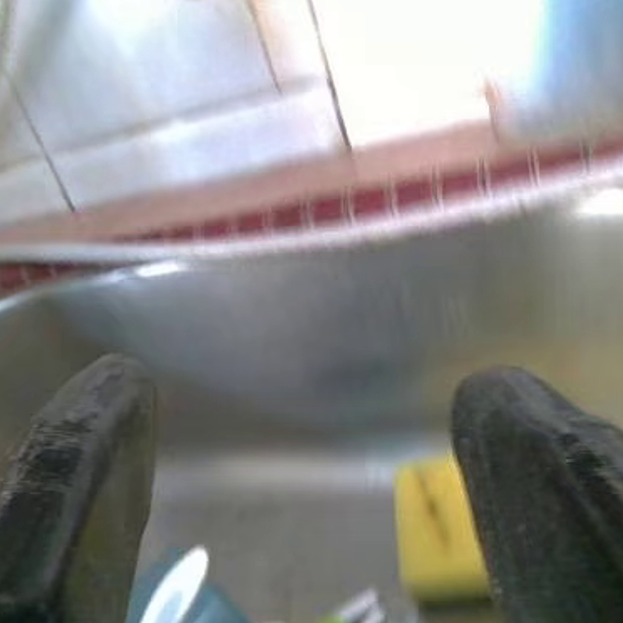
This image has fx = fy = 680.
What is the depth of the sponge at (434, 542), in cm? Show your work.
Physical size ≈ 6.5 cm
Endpoints: (415, 464), (450, 602)
Size in pixels = sqrt((450 - 415)^2 + (602 - 464)^2) = 142 px
Depth = focal length * physical size / size in pixels = 680 * 6.5 / 142 = 31.1 cm
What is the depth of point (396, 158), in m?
0.310
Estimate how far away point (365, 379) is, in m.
0.322
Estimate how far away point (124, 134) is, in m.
0.389
